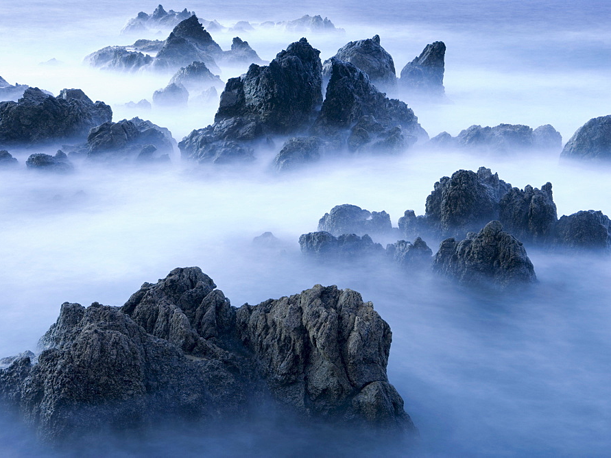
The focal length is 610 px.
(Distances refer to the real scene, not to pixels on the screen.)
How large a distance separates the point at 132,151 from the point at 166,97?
693cm

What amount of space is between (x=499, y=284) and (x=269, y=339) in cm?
450

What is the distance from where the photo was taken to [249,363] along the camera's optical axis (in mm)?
6183

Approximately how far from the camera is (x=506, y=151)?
1651cm

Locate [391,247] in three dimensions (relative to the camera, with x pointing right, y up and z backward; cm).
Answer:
(145, -31, -1026)

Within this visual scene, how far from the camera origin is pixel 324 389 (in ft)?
19.1

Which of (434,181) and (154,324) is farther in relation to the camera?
(434,181)

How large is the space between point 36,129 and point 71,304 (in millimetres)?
11063

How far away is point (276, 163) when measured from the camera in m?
15.2

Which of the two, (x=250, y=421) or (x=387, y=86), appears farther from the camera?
(x=387, y=86)

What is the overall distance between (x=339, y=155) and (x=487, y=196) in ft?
18.7

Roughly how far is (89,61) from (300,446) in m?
28.5

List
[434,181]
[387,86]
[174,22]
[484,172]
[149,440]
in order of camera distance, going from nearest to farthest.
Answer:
[149,440] < [484,172] < [434,181] < [387,86] < [174,22]

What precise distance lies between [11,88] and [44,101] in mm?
6261

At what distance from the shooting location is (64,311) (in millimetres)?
6555

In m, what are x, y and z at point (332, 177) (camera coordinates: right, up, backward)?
(0.66, 1.28, -15.02)

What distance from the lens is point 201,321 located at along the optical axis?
6.49 meters

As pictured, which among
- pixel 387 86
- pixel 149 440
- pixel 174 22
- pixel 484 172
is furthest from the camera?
pixel 174 22

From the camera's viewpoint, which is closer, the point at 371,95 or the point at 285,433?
the point at 285,433

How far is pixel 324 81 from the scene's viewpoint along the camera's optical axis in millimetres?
17136

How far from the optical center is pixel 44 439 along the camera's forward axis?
17.4 feet

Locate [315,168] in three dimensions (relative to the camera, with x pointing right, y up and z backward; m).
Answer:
(0.24, 1.52, -15.13)

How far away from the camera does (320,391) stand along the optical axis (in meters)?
5.83
